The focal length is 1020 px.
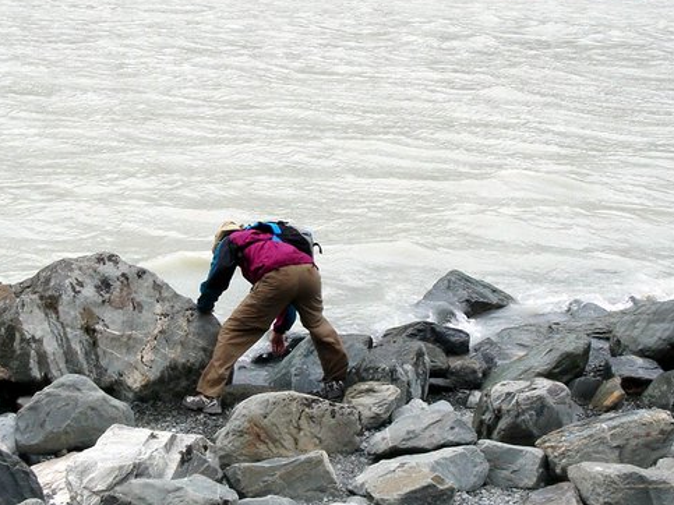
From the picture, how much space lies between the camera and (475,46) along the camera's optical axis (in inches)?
1254

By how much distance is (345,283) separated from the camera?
39.9ft

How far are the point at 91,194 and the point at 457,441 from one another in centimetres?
948

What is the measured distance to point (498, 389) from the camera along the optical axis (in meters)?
7.89

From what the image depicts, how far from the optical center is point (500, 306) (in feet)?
37.9

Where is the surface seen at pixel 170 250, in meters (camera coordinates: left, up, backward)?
(2.15, 0.03, -13.13)

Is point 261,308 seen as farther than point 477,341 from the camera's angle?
No

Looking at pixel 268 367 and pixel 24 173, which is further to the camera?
pixel 24 173

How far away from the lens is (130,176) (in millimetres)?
16360

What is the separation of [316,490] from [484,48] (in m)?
26.7

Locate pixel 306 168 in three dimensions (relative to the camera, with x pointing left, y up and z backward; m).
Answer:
(0.52, 1.42, -17.29)

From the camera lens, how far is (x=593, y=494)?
6.16 meters

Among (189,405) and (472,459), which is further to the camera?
(189,405)

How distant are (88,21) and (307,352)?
28.6 m

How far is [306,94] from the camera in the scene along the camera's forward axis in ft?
78.0

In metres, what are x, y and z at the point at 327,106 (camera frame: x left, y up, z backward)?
(0.22, 3.19, -22.47)

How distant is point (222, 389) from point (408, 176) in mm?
9231

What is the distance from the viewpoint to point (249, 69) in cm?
2678

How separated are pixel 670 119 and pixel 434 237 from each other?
10326mm

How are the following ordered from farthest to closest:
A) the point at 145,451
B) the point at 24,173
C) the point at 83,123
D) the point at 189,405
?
the point at 83,123, the point at 24,173, the point at 189,405, the point at 145,451

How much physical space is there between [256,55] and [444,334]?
20.4m

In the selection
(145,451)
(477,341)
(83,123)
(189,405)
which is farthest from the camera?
(83,123)

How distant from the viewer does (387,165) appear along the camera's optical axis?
17.7m
